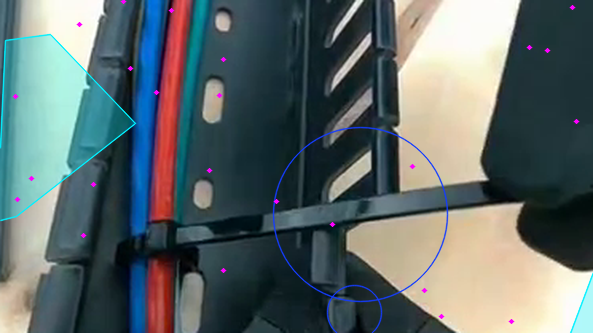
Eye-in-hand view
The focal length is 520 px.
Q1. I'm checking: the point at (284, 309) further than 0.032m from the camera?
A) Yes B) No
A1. A)

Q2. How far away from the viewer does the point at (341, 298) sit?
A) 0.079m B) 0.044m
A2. A)

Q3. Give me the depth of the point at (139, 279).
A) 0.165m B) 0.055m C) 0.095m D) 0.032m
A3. C)

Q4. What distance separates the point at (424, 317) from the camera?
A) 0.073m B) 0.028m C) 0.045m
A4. A)

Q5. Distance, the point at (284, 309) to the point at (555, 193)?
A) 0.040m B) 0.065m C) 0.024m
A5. A)

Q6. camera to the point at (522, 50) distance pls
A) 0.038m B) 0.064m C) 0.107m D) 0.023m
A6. B)

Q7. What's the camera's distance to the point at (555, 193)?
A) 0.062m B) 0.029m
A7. A)

